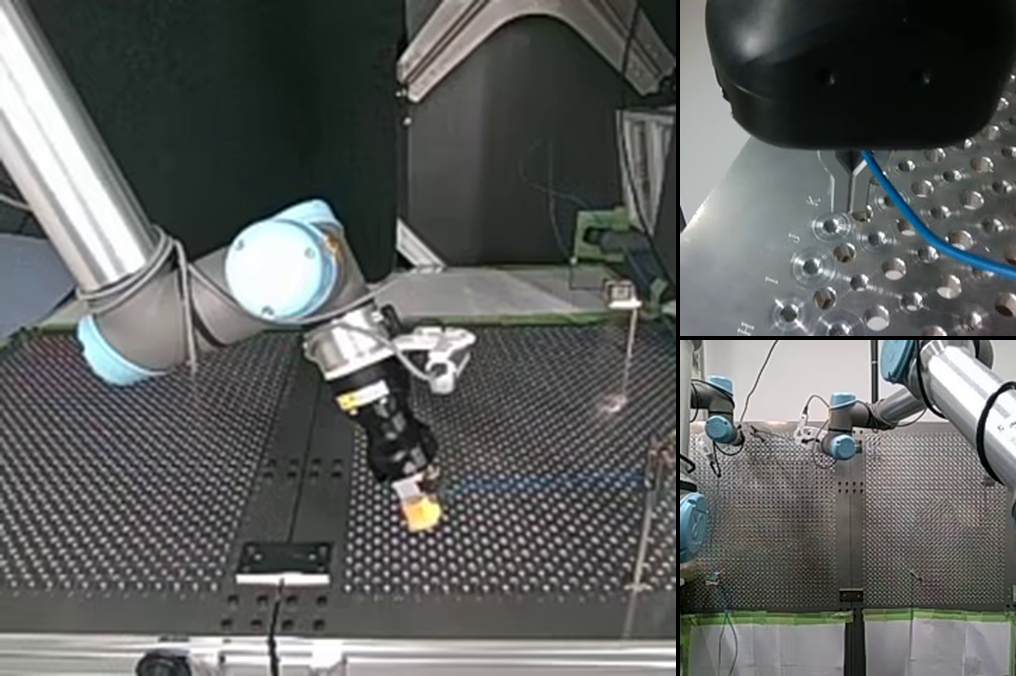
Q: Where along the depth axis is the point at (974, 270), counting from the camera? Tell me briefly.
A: 0.161 m or so.
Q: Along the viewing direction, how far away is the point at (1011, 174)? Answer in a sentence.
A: The depth is 0.186 m.
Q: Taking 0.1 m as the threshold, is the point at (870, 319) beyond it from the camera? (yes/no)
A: Yes
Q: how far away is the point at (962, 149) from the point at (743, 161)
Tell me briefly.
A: Looks like 0.104 m.
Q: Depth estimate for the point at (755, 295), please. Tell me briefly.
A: 0.161 m.
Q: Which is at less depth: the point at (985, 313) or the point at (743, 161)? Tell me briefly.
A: The point at (985, 313), it seems.
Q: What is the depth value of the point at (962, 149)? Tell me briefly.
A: 0.198 m.
